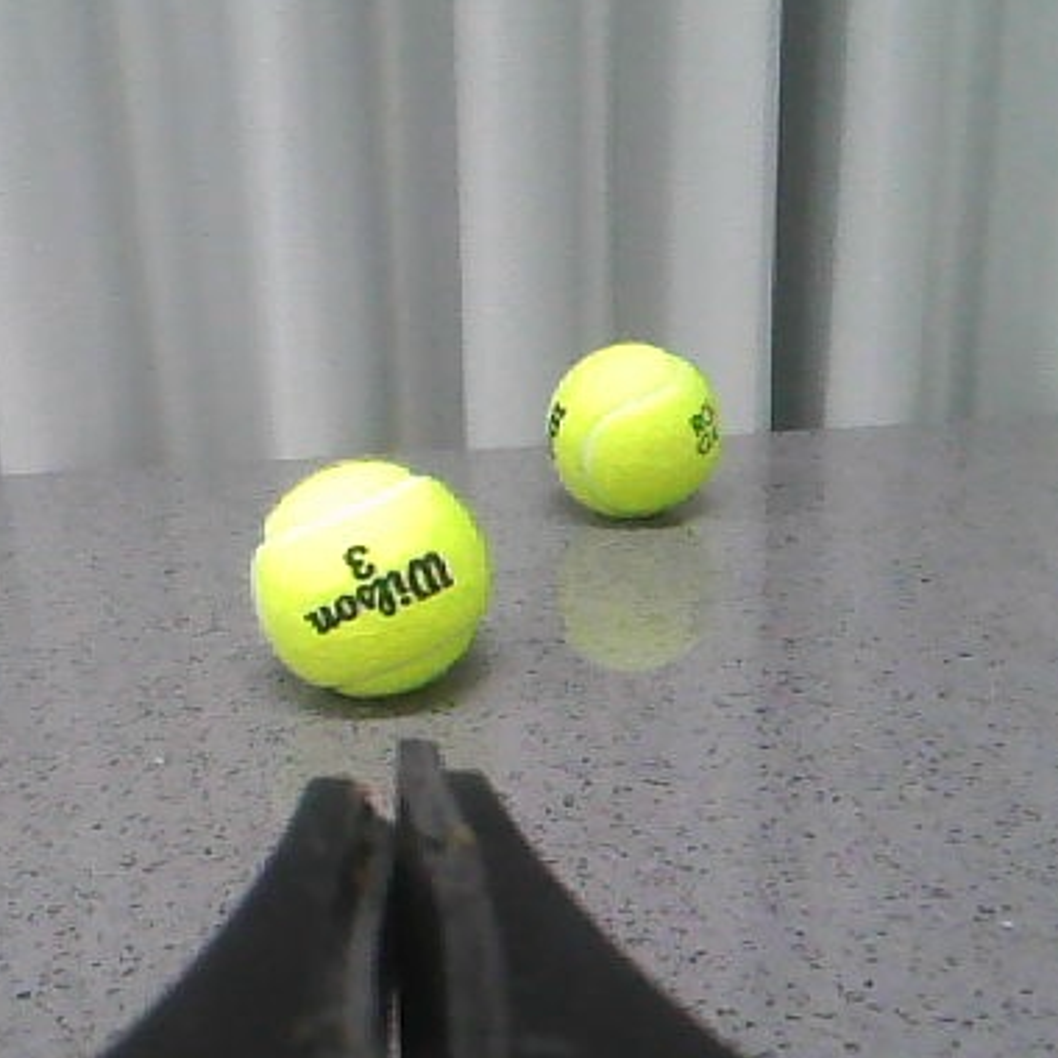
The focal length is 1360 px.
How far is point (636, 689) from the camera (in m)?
0.39
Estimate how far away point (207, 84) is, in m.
0.62
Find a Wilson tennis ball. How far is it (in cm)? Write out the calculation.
Location: (630, 413)
Edge pixels: (634, 343), (634, 516)
Apparent size = 516 - 343 = 173 px
Physical size: about 6.7 cm
Depth = focal length * physical size / apparent size = 1360 * 6.7 / 173 = 52.7 cm
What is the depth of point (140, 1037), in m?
0.08
